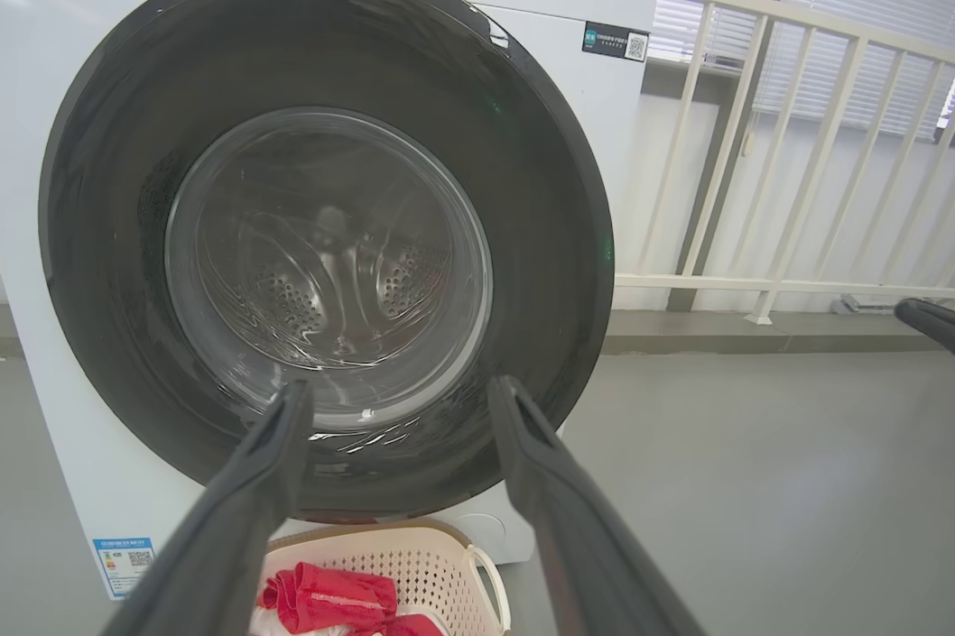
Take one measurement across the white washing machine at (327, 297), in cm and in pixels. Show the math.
Real span ≈ 54.3 cm
Edge pixels: (9, 297), (610, 297)
Span in pixels = 610 − 9 = 601 px
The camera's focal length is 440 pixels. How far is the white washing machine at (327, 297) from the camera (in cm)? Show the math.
Depth = focal length × real span / span in pixels = 440 × 54.3 / 601 = 39.8 cm
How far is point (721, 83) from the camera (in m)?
1.439
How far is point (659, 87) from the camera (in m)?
1.368
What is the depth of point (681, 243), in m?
1.727
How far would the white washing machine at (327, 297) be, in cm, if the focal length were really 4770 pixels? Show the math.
Depth = focal length × real span / span in pixels = 4770 × 54.3 / 601 = 431.0 cm
